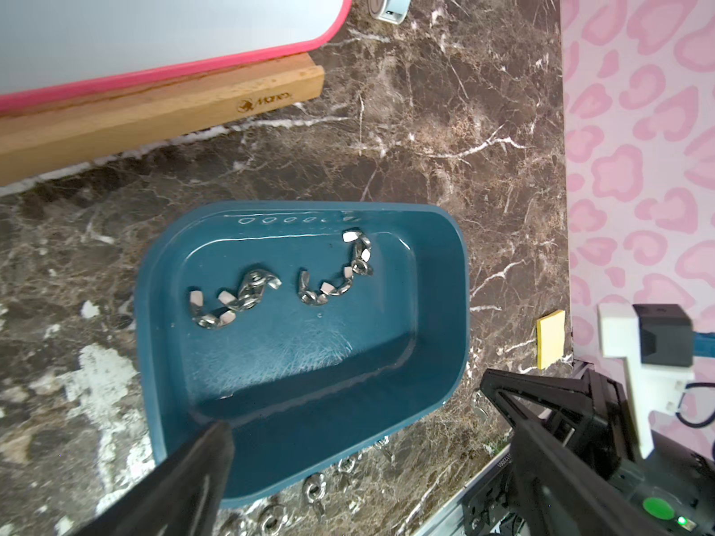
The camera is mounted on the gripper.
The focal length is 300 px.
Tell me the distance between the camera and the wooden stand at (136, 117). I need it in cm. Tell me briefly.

Looks like 14.8 centimetres.

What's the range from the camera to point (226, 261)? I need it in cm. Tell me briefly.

That's 22.4 centimetres.

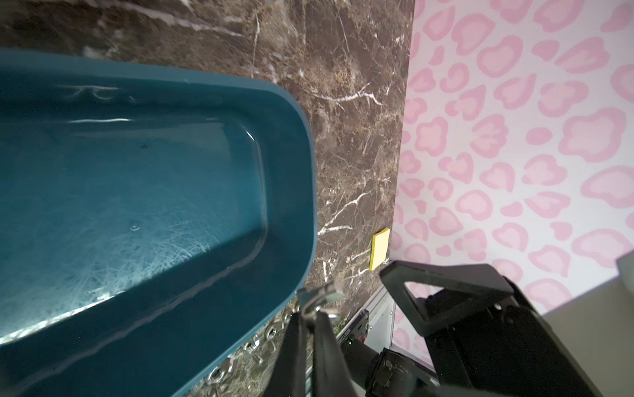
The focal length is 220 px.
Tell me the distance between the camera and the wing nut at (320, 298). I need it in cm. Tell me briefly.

Looks like 8.9 centimetres.

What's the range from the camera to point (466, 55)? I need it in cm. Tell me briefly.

That's 50.0 centimetres.

